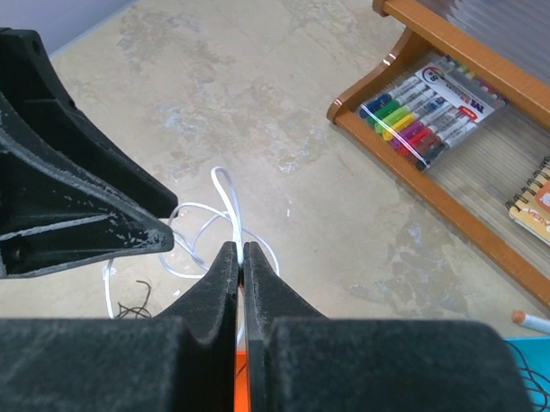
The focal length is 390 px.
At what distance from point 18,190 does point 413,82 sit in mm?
437

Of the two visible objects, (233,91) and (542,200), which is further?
(233,91)

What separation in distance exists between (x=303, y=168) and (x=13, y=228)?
343 millimetres

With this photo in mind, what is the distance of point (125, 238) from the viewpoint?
0.184 meters

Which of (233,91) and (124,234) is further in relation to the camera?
(233,91)

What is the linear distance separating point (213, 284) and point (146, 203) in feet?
0.437

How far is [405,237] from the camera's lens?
43.4cm

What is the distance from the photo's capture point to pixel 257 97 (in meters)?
0.514

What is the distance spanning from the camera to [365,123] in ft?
1.513

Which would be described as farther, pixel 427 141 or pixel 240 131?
pixel 240 131

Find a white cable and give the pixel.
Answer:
(225, 196)

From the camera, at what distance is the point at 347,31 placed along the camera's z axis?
1.812ft

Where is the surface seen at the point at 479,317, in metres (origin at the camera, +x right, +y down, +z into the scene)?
(0.201, 0.111, 0.399)

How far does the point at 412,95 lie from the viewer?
46.5 centimetres

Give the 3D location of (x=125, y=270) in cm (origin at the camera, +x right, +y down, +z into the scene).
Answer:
(-16.9, 7.3, 42.8)

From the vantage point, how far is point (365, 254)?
1.404 ft

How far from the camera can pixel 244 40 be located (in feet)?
1.817

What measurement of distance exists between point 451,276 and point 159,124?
388 mm
